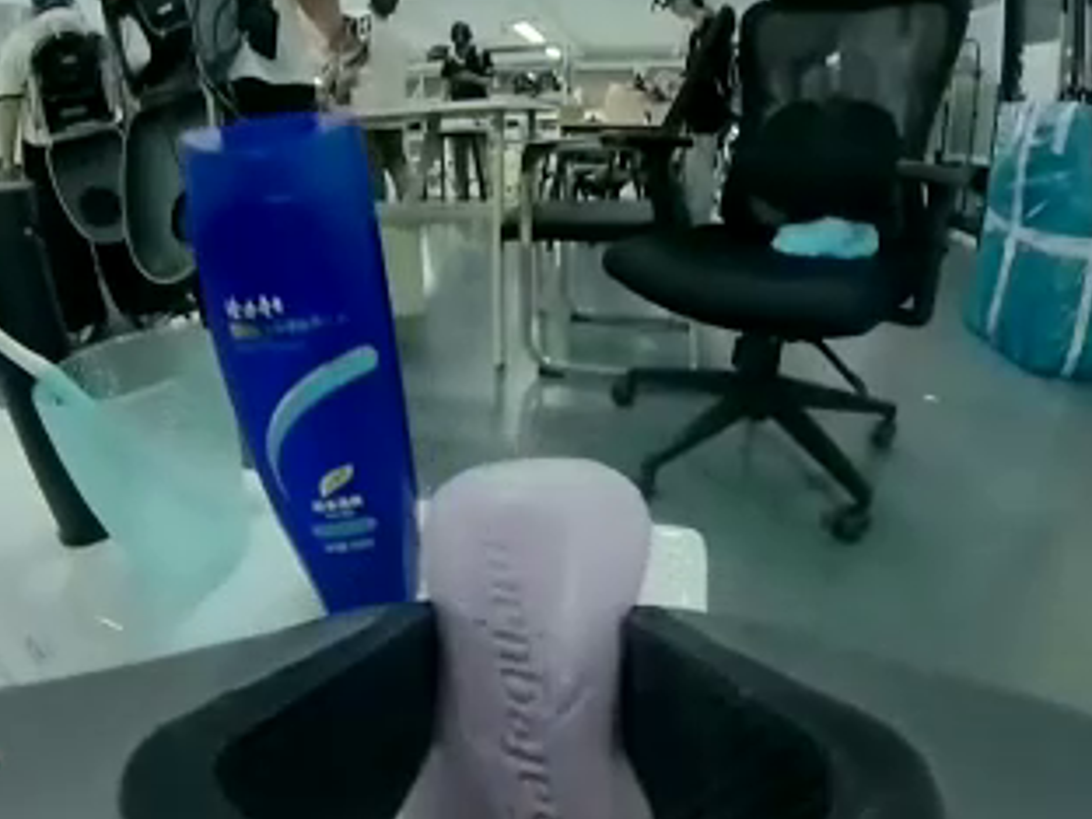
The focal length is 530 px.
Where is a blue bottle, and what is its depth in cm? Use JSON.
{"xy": [281, 225], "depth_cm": 13.3}
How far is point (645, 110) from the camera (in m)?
2.477
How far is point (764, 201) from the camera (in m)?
1.100
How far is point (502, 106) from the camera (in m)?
1.299
